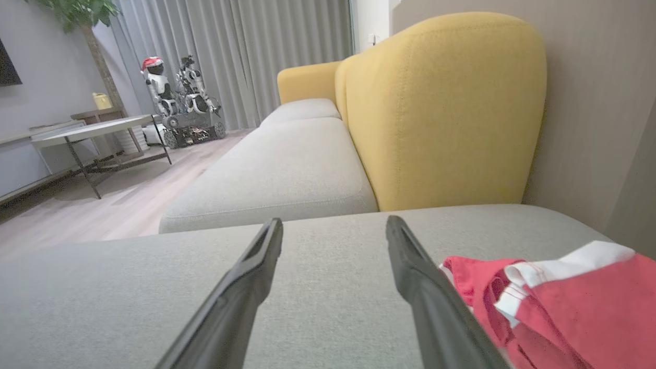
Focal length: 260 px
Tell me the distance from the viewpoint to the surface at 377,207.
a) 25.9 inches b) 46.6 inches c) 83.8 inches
a
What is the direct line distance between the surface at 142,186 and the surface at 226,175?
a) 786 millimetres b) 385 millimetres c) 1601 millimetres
c
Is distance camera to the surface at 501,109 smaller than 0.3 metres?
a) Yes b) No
b
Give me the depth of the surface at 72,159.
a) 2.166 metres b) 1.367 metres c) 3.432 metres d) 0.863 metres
a
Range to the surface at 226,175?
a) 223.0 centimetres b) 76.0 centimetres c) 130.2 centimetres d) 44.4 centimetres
b
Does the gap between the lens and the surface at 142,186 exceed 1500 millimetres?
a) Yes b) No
a
